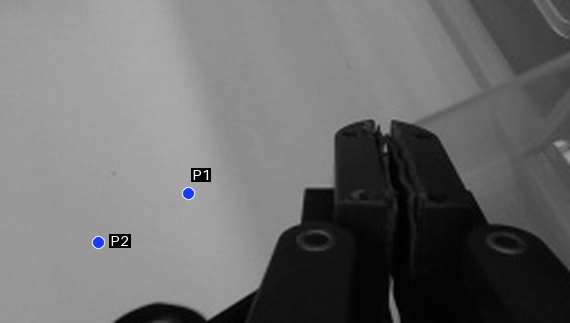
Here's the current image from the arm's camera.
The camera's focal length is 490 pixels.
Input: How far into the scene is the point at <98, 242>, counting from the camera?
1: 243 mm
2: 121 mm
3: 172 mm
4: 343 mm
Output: 1
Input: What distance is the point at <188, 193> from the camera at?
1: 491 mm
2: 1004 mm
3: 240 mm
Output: 3
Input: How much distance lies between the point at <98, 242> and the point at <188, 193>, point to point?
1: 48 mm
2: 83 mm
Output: 1
